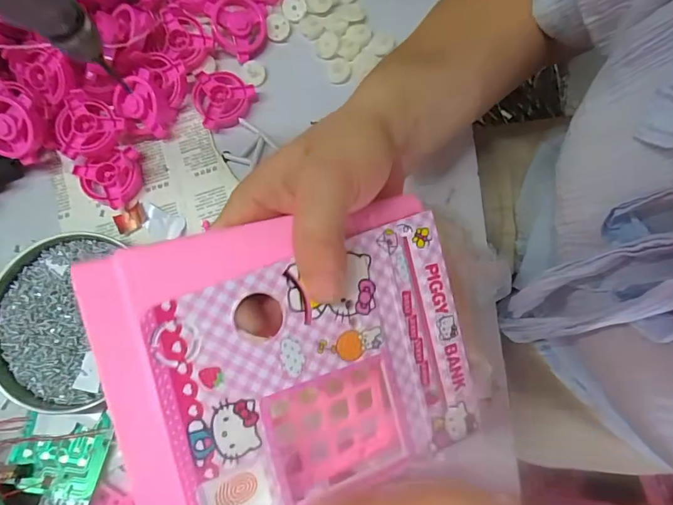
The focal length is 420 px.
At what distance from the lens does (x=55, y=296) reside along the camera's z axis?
0.342m

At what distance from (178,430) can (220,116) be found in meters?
0.284

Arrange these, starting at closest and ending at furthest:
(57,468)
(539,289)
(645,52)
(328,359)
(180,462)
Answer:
(180,462)
(328,359)
(645,52)
(539,289)
(57,468)

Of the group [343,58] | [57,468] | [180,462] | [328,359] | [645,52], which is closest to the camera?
[180,462]

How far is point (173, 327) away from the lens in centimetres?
16.5

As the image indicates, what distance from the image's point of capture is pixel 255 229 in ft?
0.623

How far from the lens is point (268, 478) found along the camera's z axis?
176mm

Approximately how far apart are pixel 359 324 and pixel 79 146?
0.302 meters

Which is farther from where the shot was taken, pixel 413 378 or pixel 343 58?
pixel 343 58

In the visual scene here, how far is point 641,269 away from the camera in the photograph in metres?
0.216

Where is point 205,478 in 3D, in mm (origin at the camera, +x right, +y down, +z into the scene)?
(-52, 90, 167)

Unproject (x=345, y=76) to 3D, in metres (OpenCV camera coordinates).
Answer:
(0.008, -0.162, 0.387)

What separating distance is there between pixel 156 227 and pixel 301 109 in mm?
165

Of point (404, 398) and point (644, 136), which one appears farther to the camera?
point (644, 136)

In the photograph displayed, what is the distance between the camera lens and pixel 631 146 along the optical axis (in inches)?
9.13

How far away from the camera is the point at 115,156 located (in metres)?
0.362

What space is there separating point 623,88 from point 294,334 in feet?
0.761

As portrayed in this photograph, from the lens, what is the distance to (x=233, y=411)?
172mm

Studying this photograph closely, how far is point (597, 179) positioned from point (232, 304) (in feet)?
0.737

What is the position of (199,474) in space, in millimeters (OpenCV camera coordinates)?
(-54, 88, 166)

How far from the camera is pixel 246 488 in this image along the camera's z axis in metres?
0.177

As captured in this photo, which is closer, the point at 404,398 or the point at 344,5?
the point at 404,398

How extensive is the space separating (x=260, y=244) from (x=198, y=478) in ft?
0.319
